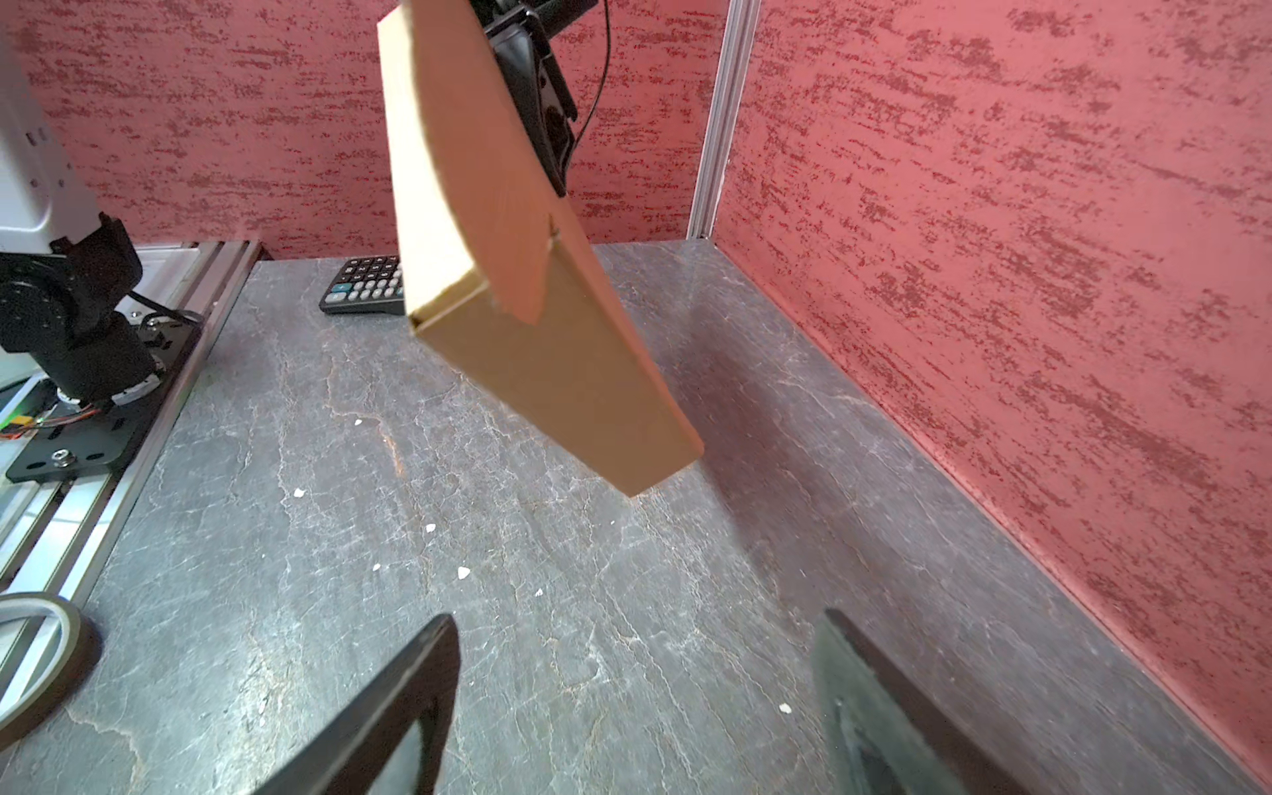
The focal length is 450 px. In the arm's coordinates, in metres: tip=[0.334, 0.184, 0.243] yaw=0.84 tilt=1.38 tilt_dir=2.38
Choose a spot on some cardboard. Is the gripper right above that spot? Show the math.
Cardboard: at (567, 368)
Spot straight below the gripper: below the image
Error right in the image ≈ -0.018 m
Error up in the image ≈ 0.065 m
Image right, in the arm's axes = (cos(yaw), sin(yaw)) = (cos(0.84), sin(0.84)) = (0.667, 0.745)
Image up, in the arm's axes = (-sin(yaw), cos(yaw)) = (-0.745, 0.667)
Move = error right × image right + error up × image up = -0.018 × (0.667, 0.745) + 0.065 × (-0.745, 0.667) = (-0.060, 0.030) m
Target = tip + move = (0.334, 0.184) + (-0.060, 0.030) = (0.274, 0.214) m
Length of the move = √((-0.060)² + 0.030²) = 0.067 m
Lined up (within 0.02 m)? 0.067 ≥ 0.02, so no
